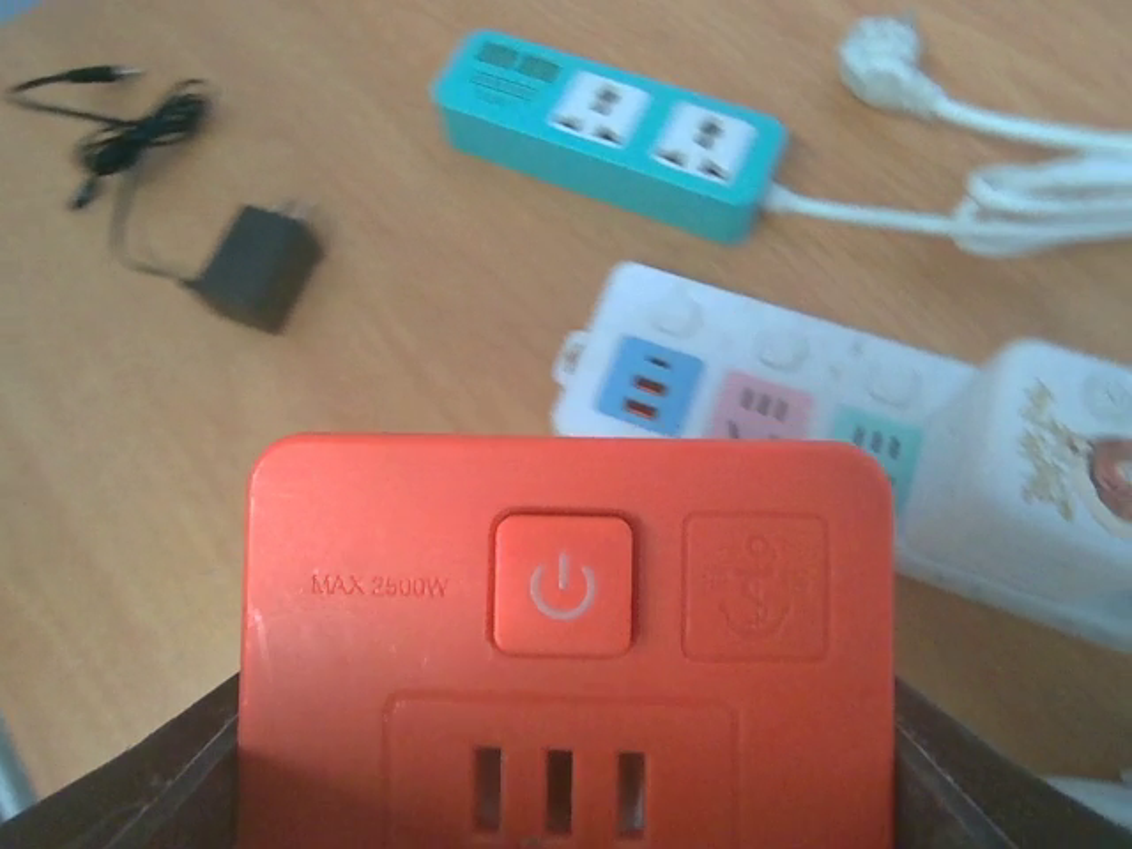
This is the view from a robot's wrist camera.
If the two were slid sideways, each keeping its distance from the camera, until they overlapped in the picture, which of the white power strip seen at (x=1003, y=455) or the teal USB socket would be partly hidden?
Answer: the teal USB socket
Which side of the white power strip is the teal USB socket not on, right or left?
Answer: right
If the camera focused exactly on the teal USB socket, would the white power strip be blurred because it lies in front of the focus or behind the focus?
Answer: in front of the focus
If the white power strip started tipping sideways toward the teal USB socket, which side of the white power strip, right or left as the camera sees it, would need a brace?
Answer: left
